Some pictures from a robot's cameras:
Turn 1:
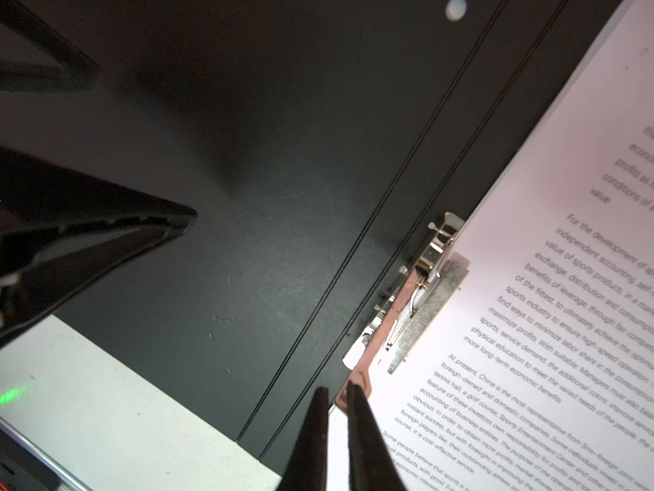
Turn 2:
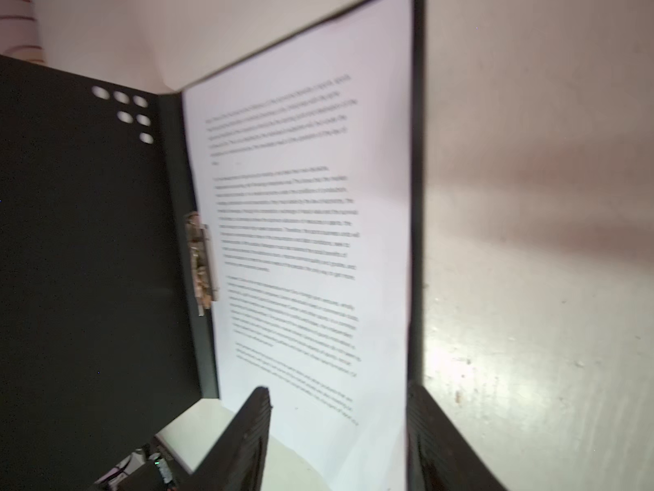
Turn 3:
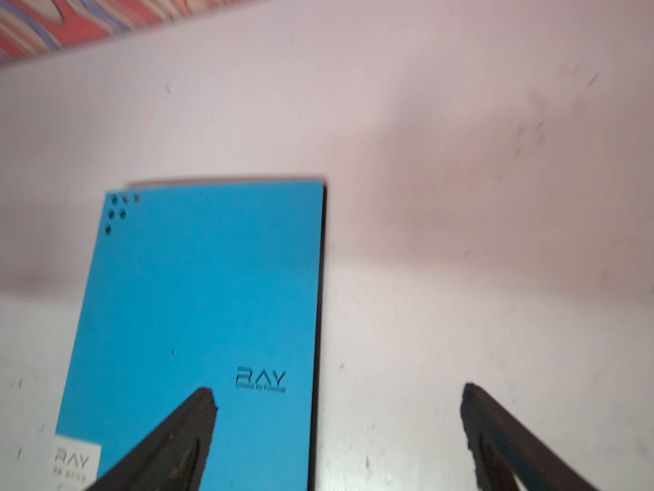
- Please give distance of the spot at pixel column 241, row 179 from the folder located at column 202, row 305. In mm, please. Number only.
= 117
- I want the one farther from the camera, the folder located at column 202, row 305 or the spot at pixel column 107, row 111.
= spot at pixel column 107, row 111
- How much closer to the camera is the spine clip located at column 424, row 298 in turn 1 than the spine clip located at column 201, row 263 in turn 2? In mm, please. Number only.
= 139
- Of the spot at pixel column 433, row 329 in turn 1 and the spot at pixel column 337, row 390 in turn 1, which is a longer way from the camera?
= spot at pixel column 337, row 390 in turn 1
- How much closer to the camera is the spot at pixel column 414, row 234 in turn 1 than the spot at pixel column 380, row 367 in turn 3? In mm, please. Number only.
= 67
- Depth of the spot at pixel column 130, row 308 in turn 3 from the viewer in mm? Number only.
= 265
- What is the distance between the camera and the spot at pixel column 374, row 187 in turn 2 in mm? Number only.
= 159
